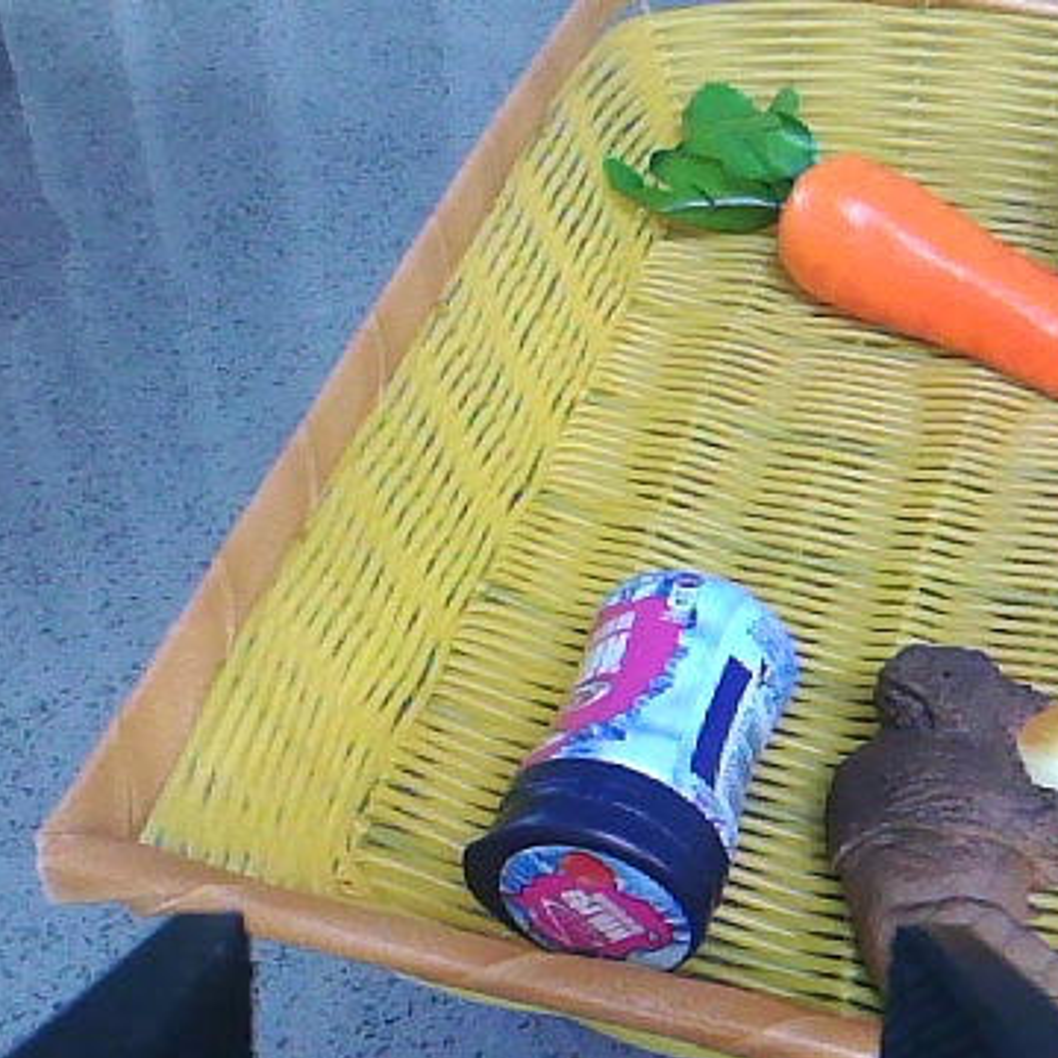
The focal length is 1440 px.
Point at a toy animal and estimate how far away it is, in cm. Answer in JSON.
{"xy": [965, 812], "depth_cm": 29.9}
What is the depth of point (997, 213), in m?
0.48
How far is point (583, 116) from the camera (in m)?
0.44
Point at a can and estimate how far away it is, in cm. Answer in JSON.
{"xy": [653, 747], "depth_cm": 28.3}
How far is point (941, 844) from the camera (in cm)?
29.7
